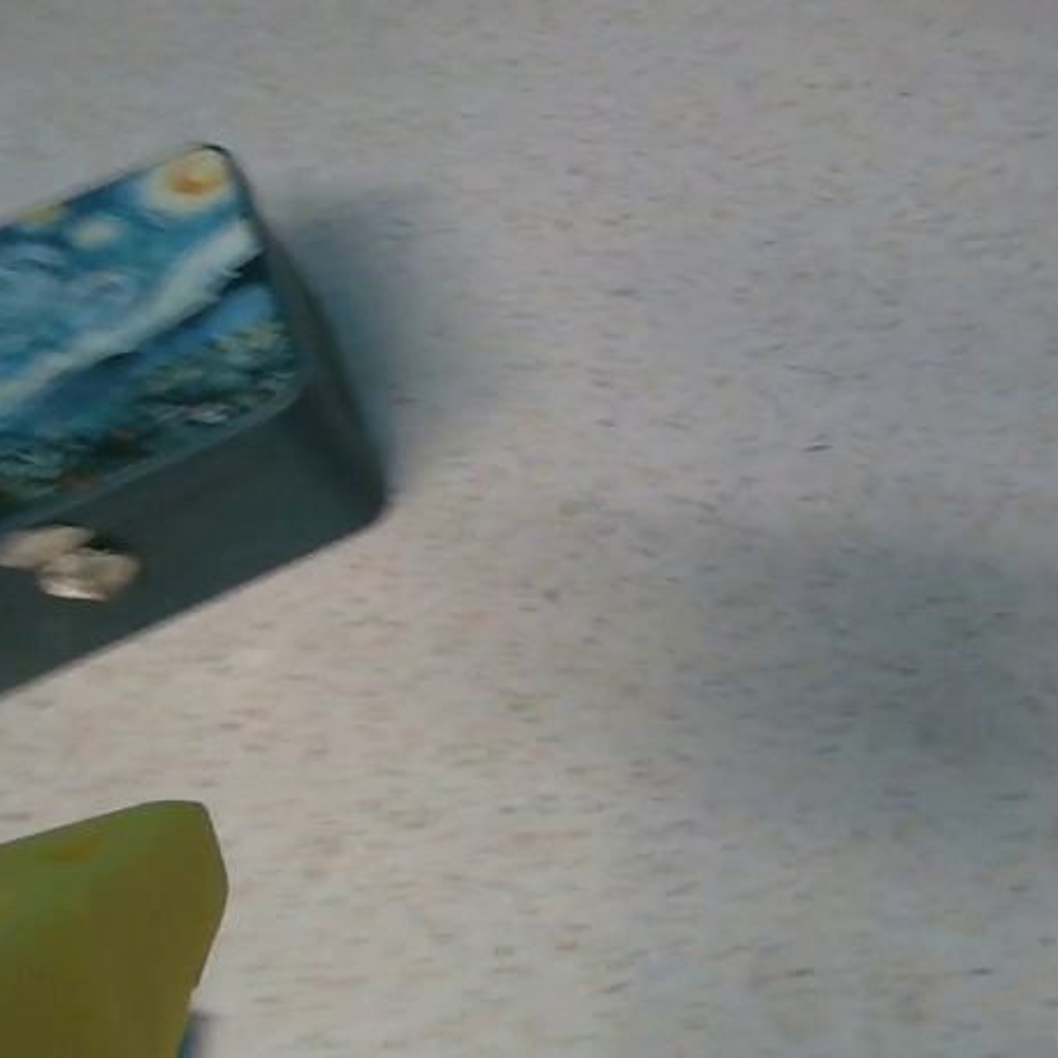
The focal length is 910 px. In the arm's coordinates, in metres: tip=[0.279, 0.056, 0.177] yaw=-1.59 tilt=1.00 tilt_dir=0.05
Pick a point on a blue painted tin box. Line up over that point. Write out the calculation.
Blue painted tin box: pixel (133, 425)
Spot straight below the gripper: (733, 966)
Gap right in the picture ≈ -0.159 m
Gap up in the picture ≈ 0.133 m
Picture right, in the arm's axes = (cos(yaw), sin(yaw)) = (cos(-1.59), sin(-1.59)) = (-0.019, -1.000)
Picture up, in the arm's axes = (-sin(yaw), cos(yaw)) = (1.000, -0.019)
Move = gap right × picture right + gap up × picture up = -0.159 × (-0.019, -1.000) + 0.133 × (1.000, -0.019) = (0.136, 0.156) m
Target = tip + move = (0.279, 0.056) + (0.136, 0.156) = (0.415, 0.212) m
Length of the move = √(0.136² + 0.156²) = 0.207 m
Lined up before moving (within 0.02 m)? 0.207 ≥ 0.02, so no
